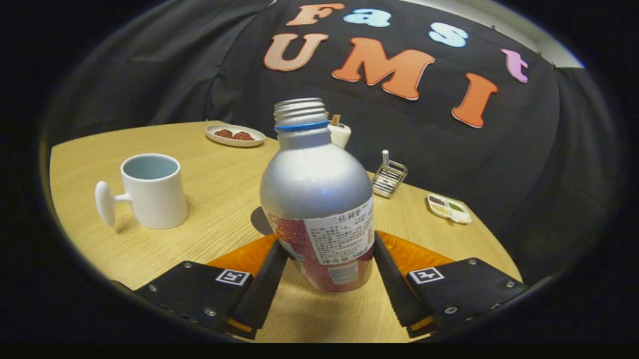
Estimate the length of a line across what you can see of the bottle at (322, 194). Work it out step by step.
Actual size ≈ 6.3 cm
Endpoints: (260, 197), (372, 193)
Size in pixels = √((372 − 260)² + (197 − 193)²) = 112 px
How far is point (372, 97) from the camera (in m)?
0.75
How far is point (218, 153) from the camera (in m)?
0.48
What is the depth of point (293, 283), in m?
0.18
